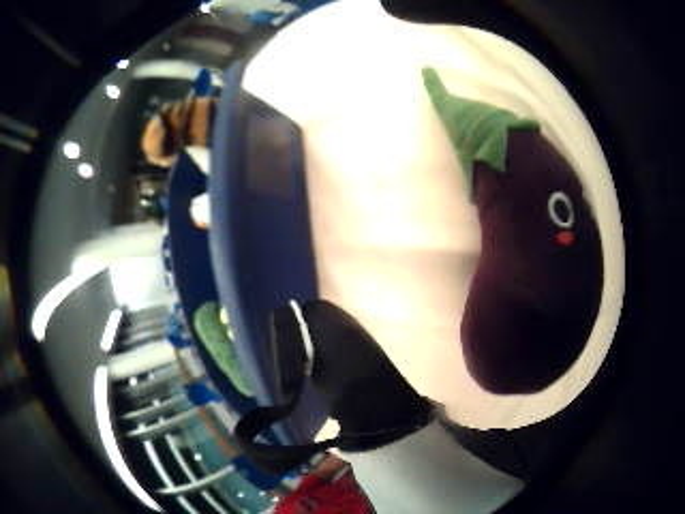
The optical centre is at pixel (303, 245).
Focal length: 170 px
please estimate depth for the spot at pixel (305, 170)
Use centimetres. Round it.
About 17 cm
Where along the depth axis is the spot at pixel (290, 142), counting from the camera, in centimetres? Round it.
About 15 cm
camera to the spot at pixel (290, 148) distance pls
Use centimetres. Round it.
About 15 cm
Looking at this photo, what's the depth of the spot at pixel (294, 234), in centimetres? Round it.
About 15 cm
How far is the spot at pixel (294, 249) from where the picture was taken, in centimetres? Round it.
About 15 cm
